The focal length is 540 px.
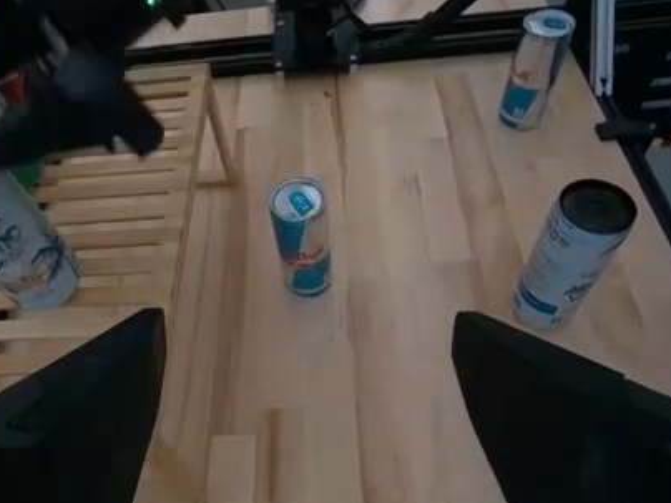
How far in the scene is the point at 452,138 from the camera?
28.07 inches

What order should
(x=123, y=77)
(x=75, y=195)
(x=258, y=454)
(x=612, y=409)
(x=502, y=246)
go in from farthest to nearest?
1. (x=502, y=246)
2. (x=258, y=454)
3. (x=75, y=195)
4. (x=123, y=77)
5. (x=612, y=409)

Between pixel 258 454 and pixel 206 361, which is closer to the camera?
pixel 258 454

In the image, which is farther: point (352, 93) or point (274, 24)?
point (274, 24)

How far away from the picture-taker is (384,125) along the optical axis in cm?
73.4

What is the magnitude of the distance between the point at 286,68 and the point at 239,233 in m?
0.301

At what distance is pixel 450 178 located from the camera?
67.2 centimetres

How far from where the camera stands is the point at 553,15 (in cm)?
63.0

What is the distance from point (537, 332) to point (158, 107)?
17.11 inches

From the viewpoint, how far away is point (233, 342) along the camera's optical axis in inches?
21.64

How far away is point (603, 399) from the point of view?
7.4cm

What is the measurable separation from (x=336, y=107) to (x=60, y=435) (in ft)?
2.421

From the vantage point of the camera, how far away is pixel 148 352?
0.087 meters

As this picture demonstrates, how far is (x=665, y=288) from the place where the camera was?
0.575 metres

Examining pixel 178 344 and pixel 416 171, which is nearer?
pixel 178 344

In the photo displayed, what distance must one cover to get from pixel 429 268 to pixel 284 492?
27.4 cm

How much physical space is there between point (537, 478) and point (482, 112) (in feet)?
2.329

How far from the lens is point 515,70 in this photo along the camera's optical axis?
2.174 ft

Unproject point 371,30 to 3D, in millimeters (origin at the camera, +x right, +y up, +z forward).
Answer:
(52, 333, 817)

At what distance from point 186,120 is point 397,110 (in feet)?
1.129

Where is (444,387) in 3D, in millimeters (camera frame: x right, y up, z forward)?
(100, -127, 518)

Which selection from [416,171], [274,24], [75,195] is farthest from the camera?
[274,24]

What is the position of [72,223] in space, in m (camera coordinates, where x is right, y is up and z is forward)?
(-0.222, 0.024, 0.430)
